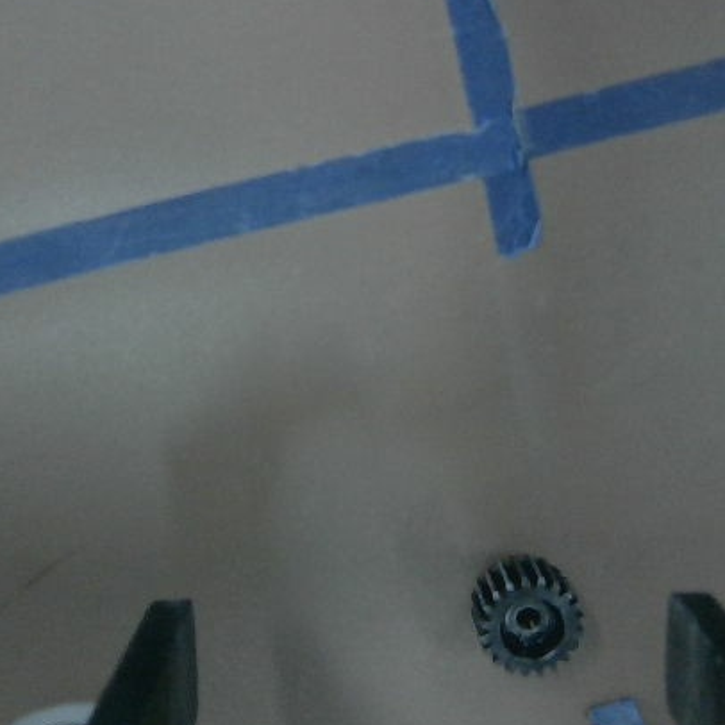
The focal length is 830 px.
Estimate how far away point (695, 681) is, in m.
0.133
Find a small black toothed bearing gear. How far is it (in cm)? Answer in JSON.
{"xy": [525, 606], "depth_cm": 17.3}
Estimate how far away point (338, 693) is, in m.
0.179
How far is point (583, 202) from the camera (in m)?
0.165
